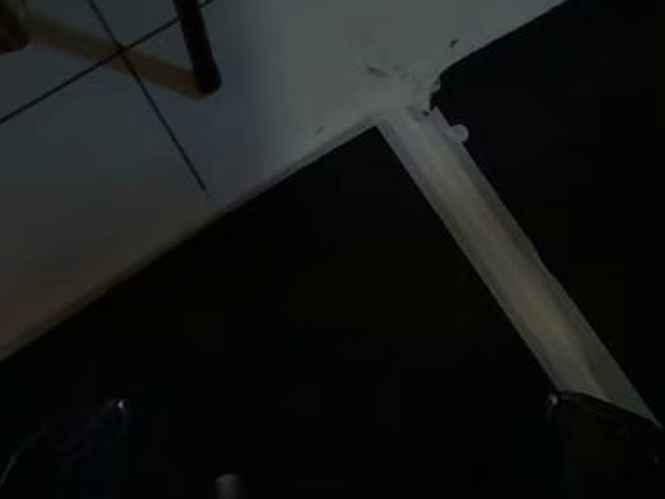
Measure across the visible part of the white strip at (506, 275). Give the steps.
True size ≈ 5.6 cm
Edges: (490, 287), (537, 255)
Apparent size = sqrt((537 - 490)^2 + (287 - 255)^2) = 57 px
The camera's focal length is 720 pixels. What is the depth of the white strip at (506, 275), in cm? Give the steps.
Distance = focal length * true size / apparent size = 720 * 5.6 / 57 = 70.7 cm
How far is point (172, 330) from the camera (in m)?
0.699
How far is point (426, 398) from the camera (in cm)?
68.8
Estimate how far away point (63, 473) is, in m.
0.085
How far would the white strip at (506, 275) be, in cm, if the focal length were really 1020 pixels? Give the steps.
Distance = focal length * true size / apparent size = 1020 * 5.6 / 57 = 100.2 cm
